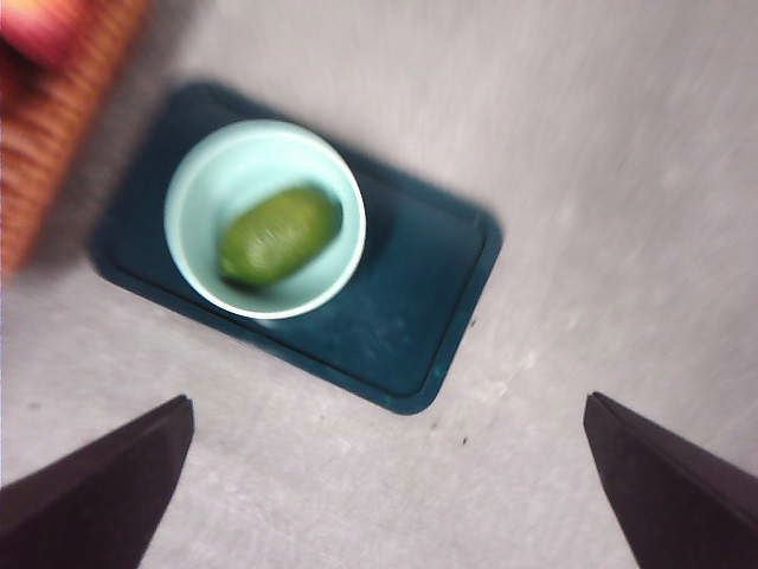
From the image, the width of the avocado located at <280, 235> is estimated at 0.048 m.
